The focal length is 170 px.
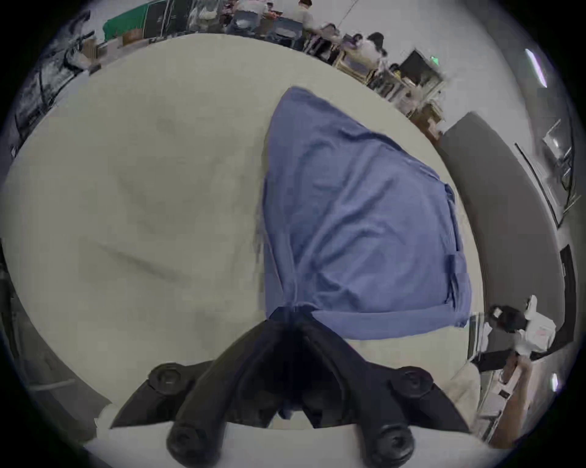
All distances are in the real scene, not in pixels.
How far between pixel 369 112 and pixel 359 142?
1.156 ft

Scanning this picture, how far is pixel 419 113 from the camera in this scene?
3502 millimetres

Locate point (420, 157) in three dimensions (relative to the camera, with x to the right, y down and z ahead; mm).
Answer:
(494, -298, 511)

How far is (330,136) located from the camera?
0.236 meters

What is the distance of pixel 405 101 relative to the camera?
2268mm

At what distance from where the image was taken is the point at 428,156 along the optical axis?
1.985 feet

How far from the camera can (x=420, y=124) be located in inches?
138.08

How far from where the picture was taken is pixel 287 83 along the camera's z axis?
31.4 centimetres

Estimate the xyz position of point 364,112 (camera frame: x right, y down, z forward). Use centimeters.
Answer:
(22.1, -37.9, 42.2)

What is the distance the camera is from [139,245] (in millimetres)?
122

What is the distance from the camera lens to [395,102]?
2.359m

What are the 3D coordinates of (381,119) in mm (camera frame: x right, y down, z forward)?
(313, -413, 478)

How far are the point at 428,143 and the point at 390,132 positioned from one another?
767mm

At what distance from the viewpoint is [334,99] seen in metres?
0.372
